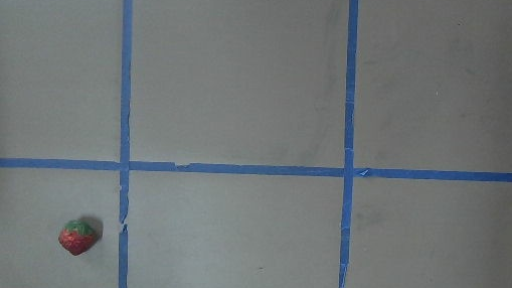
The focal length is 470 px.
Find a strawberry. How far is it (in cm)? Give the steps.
Pixel: (76, 237)
Opposite edges: (65, 225), (88, 248)
Size in pixels = sqrt((88 - 65)^2 + (248 - 225)^2) = 33 px
Actual size ≈ 3.3 cm
Distance from the camera = focal length * actual size / size in pixels = 470 * 3.3 / 33 = 47.0 cm
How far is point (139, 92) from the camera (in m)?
0.501
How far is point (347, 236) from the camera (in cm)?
51.5
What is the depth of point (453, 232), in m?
0.517
